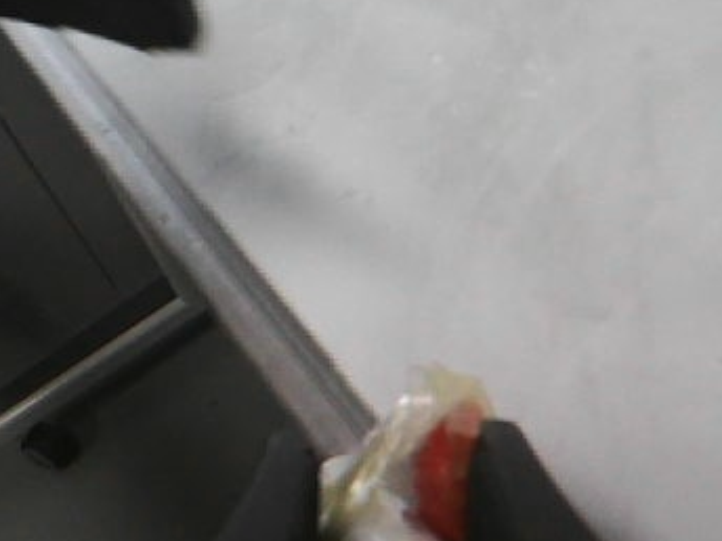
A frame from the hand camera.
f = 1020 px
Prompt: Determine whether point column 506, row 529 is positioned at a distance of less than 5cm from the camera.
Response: Nope.

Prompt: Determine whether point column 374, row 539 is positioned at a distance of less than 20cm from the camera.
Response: Yep.

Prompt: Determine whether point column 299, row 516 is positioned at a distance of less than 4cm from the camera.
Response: Nope.

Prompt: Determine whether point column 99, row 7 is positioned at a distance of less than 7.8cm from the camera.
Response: Nope.

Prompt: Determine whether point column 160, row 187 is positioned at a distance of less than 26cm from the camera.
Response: Nope.

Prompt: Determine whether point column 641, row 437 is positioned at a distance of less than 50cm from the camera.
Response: Yep.

